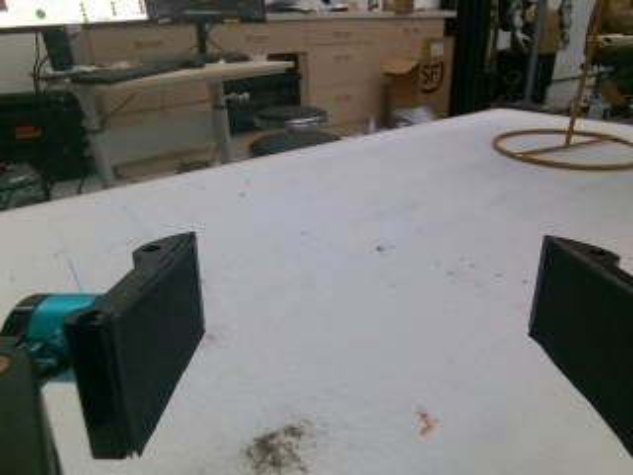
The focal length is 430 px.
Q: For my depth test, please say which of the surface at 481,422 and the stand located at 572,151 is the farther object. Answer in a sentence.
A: Out of the surface at 481,422 and the stand located at 572,151, the one further from the camera is the stand located at 572,151.
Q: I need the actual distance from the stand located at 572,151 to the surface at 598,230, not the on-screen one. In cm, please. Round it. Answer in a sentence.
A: In the real scene, the stand located at 572,151 and the surface at 598,230 are separated by 21 centimeters, point to point.
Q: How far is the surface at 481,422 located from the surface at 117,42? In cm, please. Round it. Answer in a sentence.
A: Going straight from the surface at 481,422 to the surface at 117,42 covers 261 centimeters.
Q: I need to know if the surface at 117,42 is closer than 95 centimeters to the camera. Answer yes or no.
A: No
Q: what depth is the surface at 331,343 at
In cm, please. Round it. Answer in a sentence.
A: Relative to the camera, the surface at 331,343 sits at a depth of 20 centimeters.
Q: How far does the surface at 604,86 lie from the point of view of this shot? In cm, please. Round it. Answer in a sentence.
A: In camera coordinates, the surface at 604,86 has a depth of 341 centimeters.
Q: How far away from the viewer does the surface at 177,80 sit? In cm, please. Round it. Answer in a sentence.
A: Relative to the camera, the surface at 177,80 sits at a depth of 140 centimeters.
